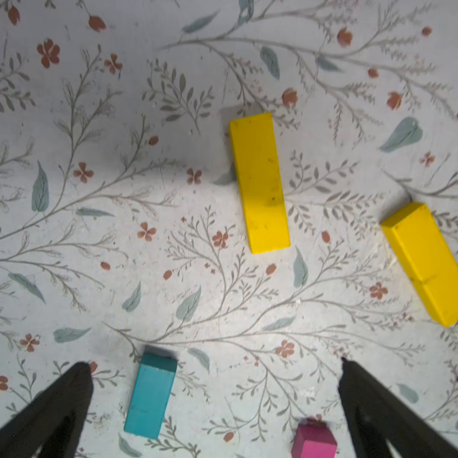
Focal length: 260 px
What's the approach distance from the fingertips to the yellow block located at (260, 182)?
11 cm

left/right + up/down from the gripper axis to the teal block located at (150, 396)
Left by 5 cm; down by 11 cm

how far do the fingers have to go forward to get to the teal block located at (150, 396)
6 cm

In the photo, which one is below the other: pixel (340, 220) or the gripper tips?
The gripper tips

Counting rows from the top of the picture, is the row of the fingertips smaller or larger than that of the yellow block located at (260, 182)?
Larger

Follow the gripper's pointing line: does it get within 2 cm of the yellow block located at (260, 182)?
No

